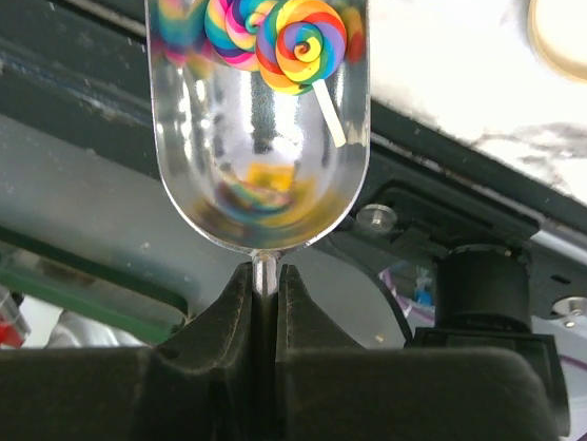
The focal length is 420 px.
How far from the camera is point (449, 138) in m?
0.25

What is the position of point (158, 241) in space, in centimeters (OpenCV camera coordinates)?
(-14.1, 2.2, 43.2)

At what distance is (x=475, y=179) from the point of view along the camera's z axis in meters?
0.27

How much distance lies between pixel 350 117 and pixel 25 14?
24.4cm

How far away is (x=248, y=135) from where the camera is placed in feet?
0.41

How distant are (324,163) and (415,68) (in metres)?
0.12

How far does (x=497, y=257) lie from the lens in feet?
0.94

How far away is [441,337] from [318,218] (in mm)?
169

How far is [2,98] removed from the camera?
0.31 meters

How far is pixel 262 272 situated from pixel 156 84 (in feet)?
0.20

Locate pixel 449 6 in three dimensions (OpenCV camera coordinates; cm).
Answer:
(7.1, -9.7, 18.7)

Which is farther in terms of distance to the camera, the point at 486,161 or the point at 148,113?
the point at 148,113

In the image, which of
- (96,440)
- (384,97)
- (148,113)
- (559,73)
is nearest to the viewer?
(96,440)

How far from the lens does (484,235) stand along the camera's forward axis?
292 millimetres

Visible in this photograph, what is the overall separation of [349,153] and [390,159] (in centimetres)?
16.2

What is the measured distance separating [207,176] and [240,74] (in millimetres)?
32

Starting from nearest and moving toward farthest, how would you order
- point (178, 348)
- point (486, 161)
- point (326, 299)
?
point (178, 348) → point (486, 161) → point (326, 299)

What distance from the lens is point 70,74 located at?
277mm

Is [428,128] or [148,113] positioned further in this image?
[148,113]

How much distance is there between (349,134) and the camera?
0.381 feet

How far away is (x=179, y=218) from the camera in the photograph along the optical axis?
38.7 cm

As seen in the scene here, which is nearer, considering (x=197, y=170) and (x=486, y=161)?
(x=197, y=170)

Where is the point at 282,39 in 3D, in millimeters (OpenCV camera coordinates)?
(-3, -49, 112)
